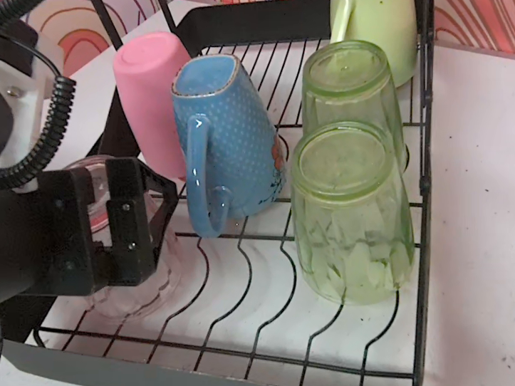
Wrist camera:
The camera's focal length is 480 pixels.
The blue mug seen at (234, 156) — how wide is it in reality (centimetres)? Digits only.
7.3
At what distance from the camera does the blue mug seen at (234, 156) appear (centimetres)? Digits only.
35.3
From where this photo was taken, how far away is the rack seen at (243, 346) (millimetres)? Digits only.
321
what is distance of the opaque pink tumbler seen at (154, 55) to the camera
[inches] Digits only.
15.2
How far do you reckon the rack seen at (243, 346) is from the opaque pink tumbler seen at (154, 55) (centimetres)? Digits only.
22.3
